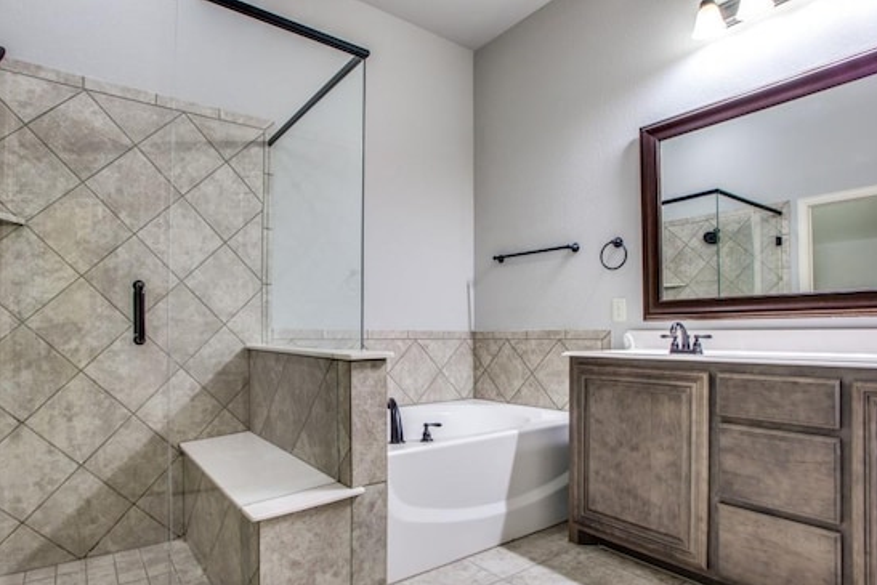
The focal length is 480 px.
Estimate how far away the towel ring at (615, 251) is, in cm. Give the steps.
Opposite edges: (613, 237), (613, 271)
Real span ≈ 17.2 cm
Span in the image = 271 - 237 = 34 px
Depth = focal length * real span / span in the image = 480 * 17.2 / 34 = 242.8 cm
